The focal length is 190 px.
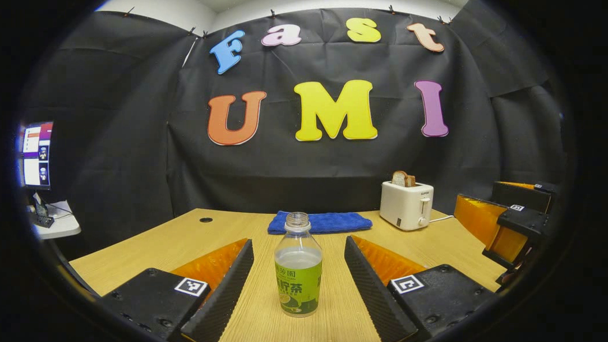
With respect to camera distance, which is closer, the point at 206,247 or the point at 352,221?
the point at 206,247

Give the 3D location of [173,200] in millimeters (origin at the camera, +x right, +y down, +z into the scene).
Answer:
(-665, 180, 762)

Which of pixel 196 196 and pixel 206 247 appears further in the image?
pixel 196 196

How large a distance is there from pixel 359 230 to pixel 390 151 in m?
0.404

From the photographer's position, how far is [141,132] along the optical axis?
62.6 cm

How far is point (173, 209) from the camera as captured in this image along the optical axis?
2.500 feet

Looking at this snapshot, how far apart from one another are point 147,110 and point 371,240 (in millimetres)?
1164

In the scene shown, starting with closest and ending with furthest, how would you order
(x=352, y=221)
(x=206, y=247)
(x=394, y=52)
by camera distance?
(x=206, y=247) < (x=352, y=221) < (x=394, y=52)

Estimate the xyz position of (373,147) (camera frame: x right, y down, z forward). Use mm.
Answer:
(291, -110, 727)

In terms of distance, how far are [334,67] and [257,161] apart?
607mm

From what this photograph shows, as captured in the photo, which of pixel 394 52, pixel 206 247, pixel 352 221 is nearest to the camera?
pixel 206 247

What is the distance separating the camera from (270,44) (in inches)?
30.03

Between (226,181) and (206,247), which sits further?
(226,181)

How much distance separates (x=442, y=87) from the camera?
2.089 feet

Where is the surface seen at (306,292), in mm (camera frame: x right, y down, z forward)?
(5, 163, 173)

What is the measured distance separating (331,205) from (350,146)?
286mm

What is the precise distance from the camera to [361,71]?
721 mm

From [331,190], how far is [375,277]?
0.665 m

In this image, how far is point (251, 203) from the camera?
2.540ft

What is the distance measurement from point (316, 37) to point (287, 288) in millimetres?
1116

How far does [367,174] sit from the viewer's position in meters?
0.729

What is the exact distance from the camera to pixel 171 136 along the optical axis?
0.769 meters

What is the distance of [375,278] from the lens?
80 millimetres
